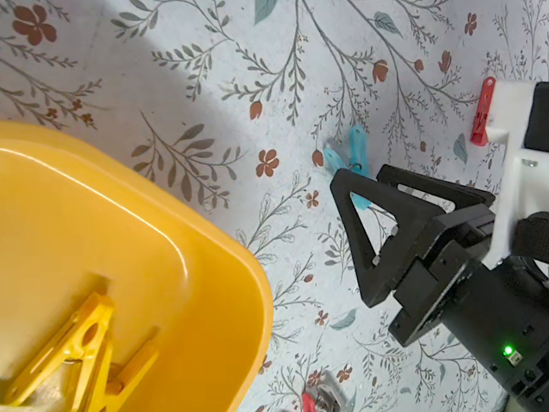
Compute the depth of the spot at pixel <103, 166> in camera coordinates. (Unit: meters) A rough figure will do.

0.15 m

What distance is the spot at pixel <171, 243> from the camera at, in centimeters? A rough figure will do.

24 cm

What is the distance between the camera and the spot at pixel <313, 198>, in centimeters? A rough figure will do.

30 cm

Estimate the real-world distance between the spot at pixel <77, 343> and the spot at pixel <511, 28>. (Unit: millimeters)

408 mm

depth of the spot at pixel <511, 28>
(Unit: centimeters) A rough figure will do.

37 cm

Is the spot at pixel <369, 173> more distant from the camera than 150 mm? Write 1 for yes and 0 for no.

1

